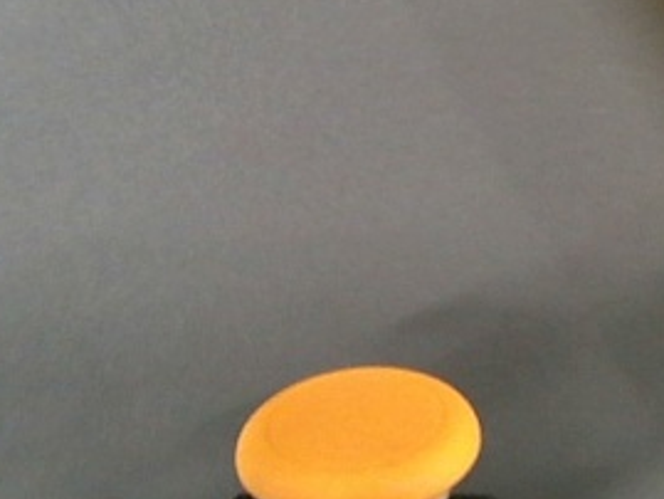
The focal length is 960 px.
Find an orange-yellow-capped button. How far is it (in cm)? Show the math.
Location: (354, 448)
Endpoints: (238, 449), (480, 449)
Apparent span = 480 − 238 = 242 px
Physical span ≈ 3.7 cm
Depth = focal length × physical span ÷ apparent span = 960 × 3.7 ÷ 242 = 14.7 cm
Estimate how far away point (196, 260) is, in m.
0.199
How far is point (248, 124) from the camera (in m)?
0.191
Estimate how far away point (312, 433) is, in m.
0.148
